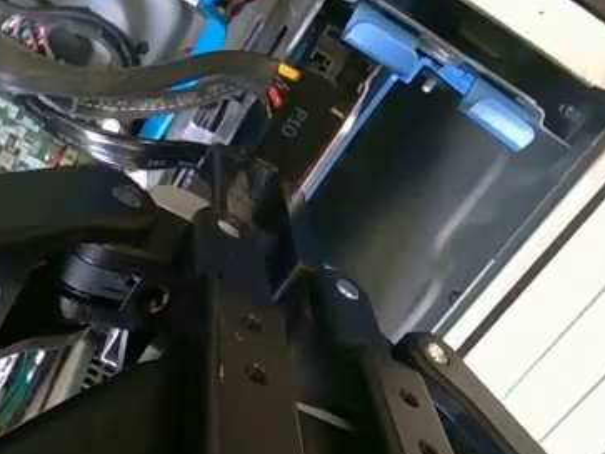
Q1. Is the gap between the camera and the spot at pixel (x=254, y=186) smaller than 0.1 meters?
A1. Nope.

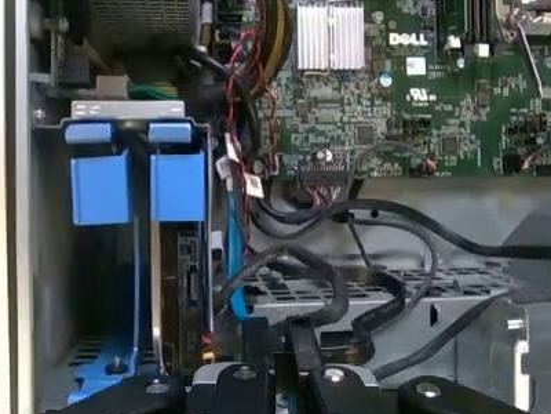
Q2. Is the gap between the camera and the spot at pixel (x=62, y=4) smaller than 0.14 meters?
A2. Nope.

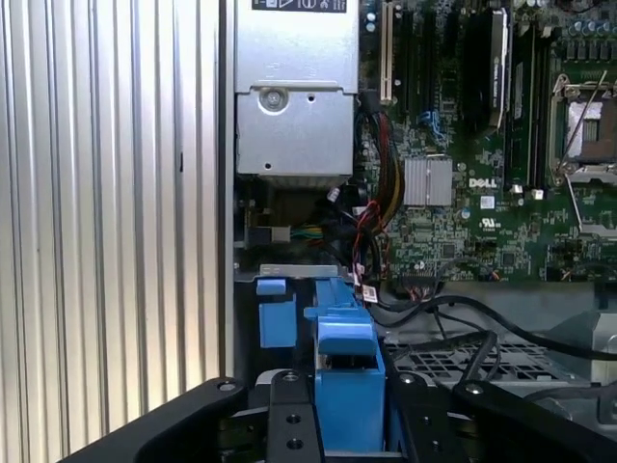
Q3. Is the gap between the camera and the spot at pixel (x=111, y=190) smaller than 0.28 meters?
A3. Nope.

